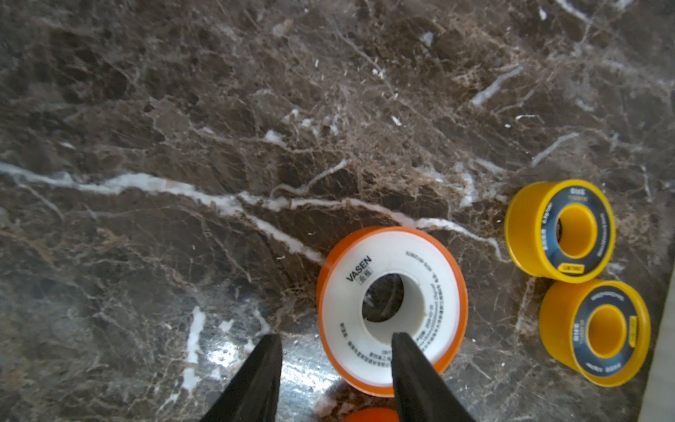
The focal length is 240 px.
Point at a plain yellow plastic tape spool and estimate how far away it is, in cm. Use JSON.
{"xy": [559, 255], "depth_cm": 13.1}
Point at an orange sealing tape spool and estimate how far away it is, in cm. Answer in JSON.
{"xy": [376, 252], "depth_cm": 11.2}
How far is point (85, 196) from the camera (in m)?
0.112
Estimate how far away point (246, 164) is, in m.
0.123
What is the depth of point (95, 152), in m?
0.113
